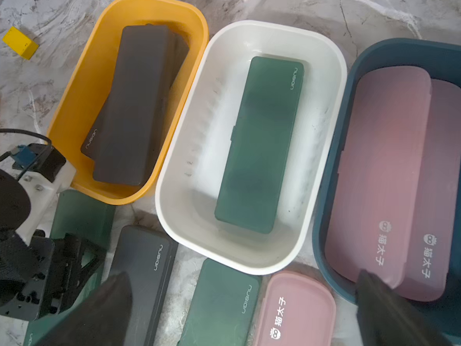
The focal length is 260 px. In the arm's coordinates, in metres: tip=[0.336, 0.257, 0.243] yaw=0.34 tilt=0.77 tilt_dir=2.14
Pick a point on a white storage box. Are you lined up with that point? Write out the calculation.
White storage box: pixel (253, 252)
Spot straight below the gripper: (283, 244)
Offset right in the picture: about -0.031 m
Offset up in the picture: about -0.008 m
Picture right, in the arm's axes = (cos(yaw), sin(yaw)) = (cos(0.34), sin(0.34)) = (0.943, 0.333)
Picture up, in the arm's axes = (-sin(yaw), cos(yaw)) = (-0.333, 0.943)
Move = offset right * picture right + offset up * picture up = -0.031 * (0.943, 0.333) + (-0.008) * (-0.333, 0.943) = (-0.027, -0.018) m
New position = tip + move = (0.336, 0.257) + (-0.027, -0.018) = (0.309, 0.239) m
Length of the move = sqrt((-0.027)^2 + (-0.018)^2) = 0.032 m
Lined up (within 0.02 m)? 0.032 >= 0.02, so no
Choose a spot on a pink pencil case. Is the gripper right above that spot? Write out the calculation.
Pink pencil case: pixel (297, 312)
Spot straight below the gripper: (283, 244)
Offset right in the picture: about 0.012 m
Offset up in the picture: about -0.064 m
Picture right, in the arm's axes = (cos(yaw), sin(yaw)) = (cos(0.34), sin(0.34)) = (0.943, 0.333)
Picture up, in the arm's axes = (-sin(yaw), cos(yaw)) = (-0.333, 0.943)
Move = offset right * picture right + offset up * picture up = 0.012 * (0.943, 0.333) + (-0.064) * (-0.333, 0.943) = (0.033, -0.056) m
New position = tip + move = (0.336, 0.257) + (0.033, -0.056) = (0.369, 0.201) m
Length of the move = sqrt(0.033^2 + (-0.056)^2) = 0.065 m
Lined up (within 0.02 m)? 0.065 >= 0.02, so no
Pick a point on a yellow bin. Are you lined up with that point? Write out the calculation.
Yellow bin: pixel (134, 9)
Spot straight below the gripper: (283, 244)
Offset right in the picture: about -0.196 m
Offset up in the picture: about 0.286 m
Picture right, in the arm's axes = (cos(yaw), sin(yaw)) = (cos(0.34), sin(0.34)) = (0.943, 0.333)
Picture up, in the arm's axes = (-sin(yaw), cos(yaw)) = (-0.333, 0.943)
Move = offset right * picture right + offset up * picture up = -0.196 * (0.943, 0.333) + 0.286 * (-0.333, 0.943) = (-0.280, 0.204) m
New position = tip + move = (0.336, 0.257) + (-0.280, 0.204) = (0.056, 0.461) m
Length of the move = sqrt((-0.280)^2 + 0.204^2) = 0.346 m
Lined up (within 0.02 m)? 0.346 >= 0.02, so no
